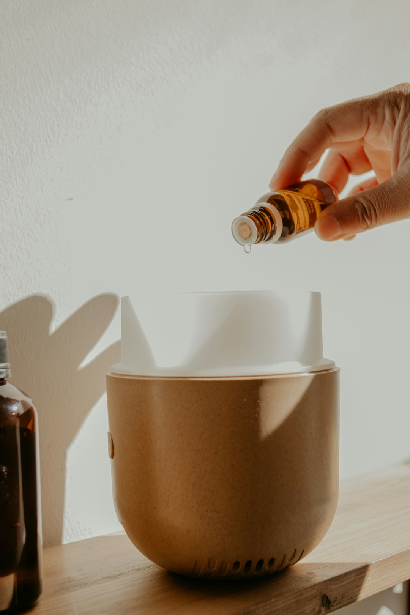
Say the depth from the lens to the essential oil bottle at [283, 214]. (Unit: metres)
0.407
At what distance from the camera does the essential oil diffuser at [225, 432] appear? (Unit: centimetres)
32.2
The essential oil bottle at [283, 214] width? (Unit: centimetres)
2.7
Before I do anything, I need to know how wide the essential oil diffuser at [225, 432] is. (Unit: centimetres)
12.5
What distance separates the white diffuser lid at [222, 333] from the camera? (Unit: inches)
13.1
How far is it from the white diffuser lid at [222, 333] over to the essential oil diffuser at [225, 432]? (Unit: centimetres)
4.3
